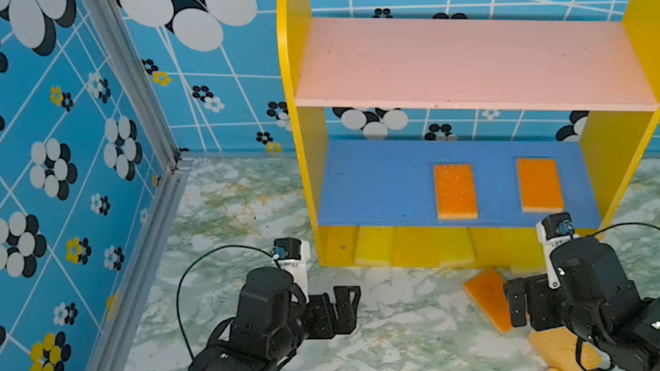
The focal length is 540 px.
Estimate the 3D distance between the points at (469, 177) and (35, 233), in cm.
70.0
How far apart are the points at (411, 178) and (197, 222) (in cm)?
46.3
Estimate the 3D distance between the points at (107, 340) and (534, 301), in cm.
78.5
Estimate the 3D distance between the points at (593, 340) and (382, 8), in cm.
69.8
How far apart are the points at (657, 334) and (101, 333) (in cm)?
93.9
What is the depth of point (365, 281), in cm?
103.1
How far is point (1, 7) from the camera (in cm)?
75.5
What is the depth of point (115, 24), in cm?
99.4
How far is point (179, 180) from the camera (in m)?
1.208
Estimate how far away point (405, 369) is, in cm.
91.6
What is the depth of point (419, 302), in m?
0.998
